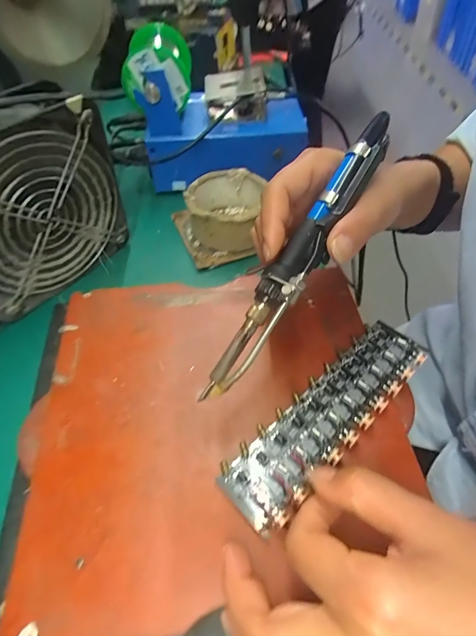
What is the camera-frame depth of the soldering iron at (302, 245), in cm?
22.4
